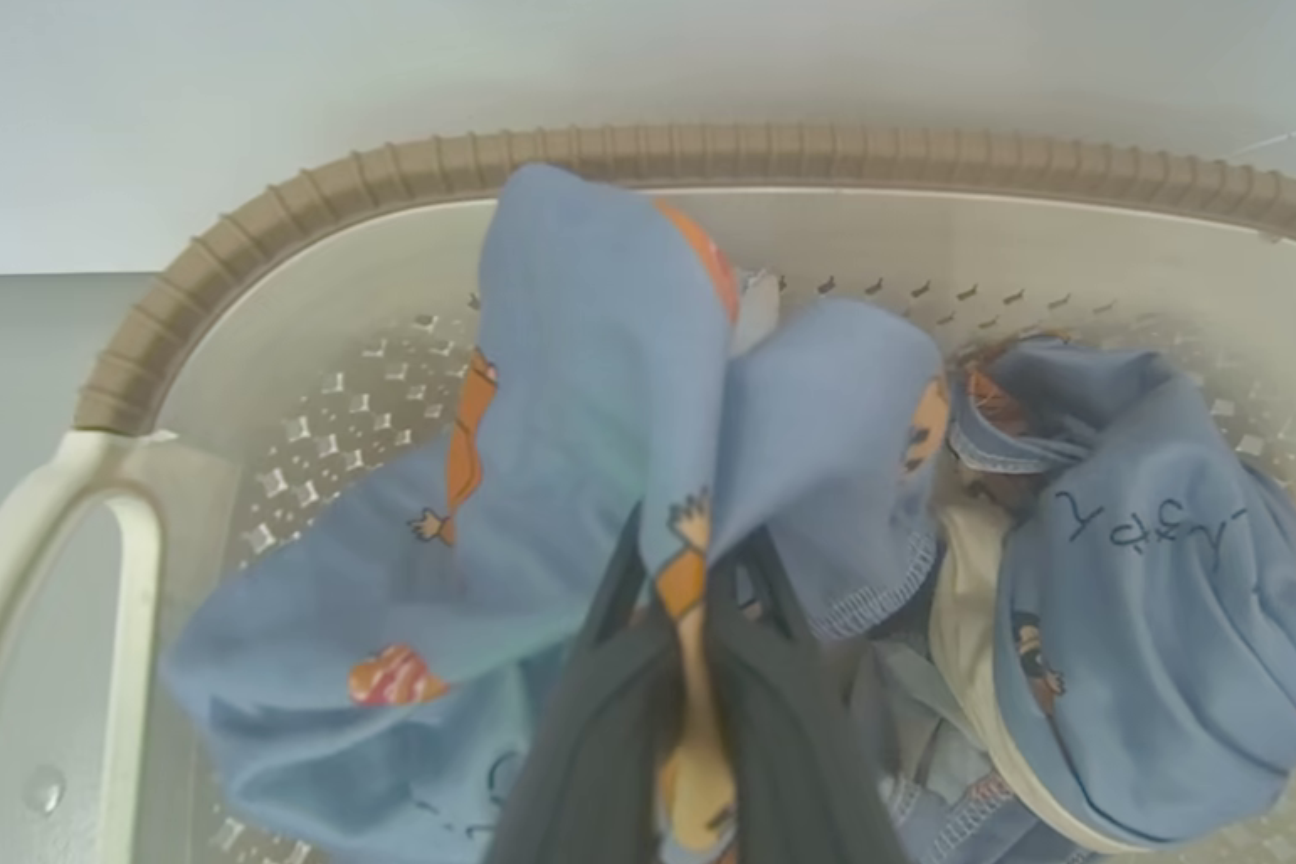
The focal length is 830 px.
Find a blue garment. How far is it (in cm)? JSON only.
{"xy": [1170, 671], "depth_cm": 18.0}
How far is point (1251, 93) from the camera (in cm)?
16.4
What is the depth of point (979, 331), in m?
0.224
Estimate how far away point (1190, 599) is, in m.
0.180
